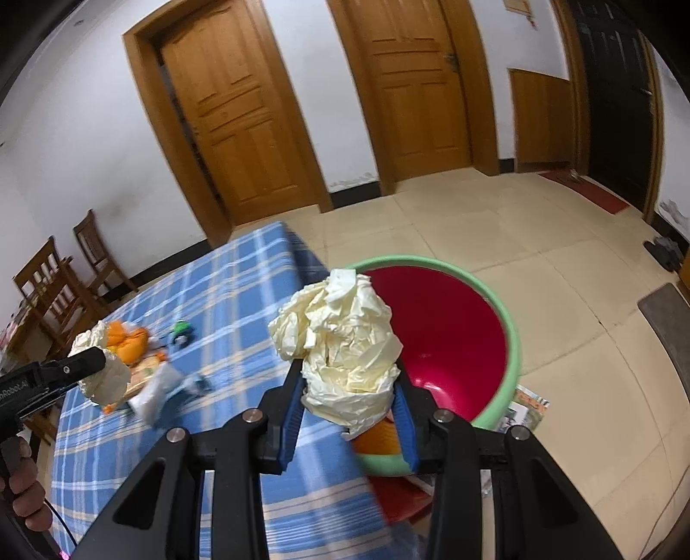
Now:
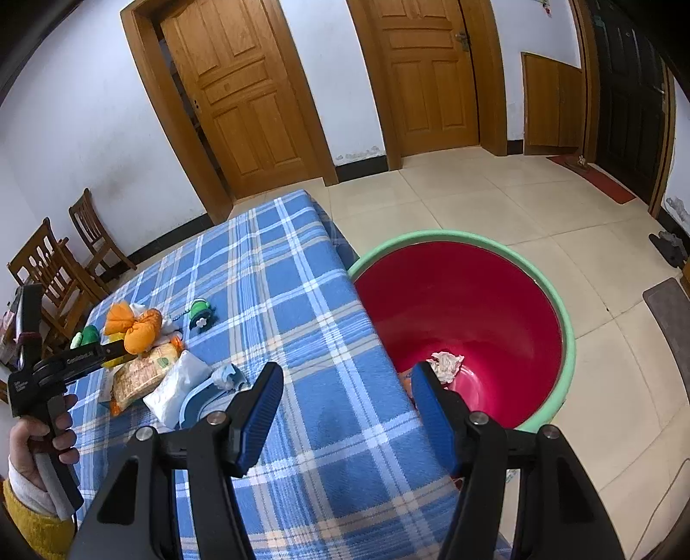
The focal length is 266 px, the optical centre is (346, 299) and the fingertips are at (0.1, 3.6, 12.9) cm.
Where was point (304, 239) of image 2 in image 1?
[273, 267]
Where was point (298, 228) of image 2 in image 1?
[270, 257]
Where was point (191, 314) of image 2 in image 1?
[174, 333]
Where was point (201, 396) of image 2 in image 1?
[175, 399]
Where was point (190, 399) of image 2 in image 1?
[166, 401]
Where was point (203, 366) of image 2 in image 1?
[178, 375]
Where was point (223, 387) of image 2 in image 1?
[192, 392]
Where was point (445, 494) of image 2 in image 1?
[358, 494]
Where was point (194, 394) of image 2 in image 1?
[169, 397]
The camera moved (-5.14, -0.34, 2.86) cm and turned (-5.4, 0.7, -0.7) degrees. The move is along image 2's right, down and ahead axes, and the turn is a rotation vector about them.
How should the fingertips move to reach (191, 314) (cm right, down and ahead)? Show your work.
Same point in image 1: (174, 333)
Lens distortion: too large to triangulate
Estimated depth ≈ 24.9 cm
Right of the camera ≈ -16.6 cm
Down from the camera ≈ 1.6 cm
From the fingertips = (right, down, depth) - fingertips = (-16.6, 1.6, 24.9) - (0.1, 3.6, 12.9) = (-16.7, -2.0, 12.0) cm
Would closing now pinch that exact spot? no
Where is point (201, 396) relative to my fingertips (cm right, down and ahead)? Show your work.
Same point in image 1: (175, 399)
Lens distortion: too large to triangulate
Estimated depth ≈ 18.5 cm
Right of the camera ≈ -12.0 cm
Down from the camera ≈ 8.1 cm
From the fingertips = (right, down, depth) - fingertips = (-12.0, 8.1, 18.5) - (0.1, 3.6, 12.9) = (-12.1, 4.5, 5.6) cm
Would closing now pinch that exact spot? no
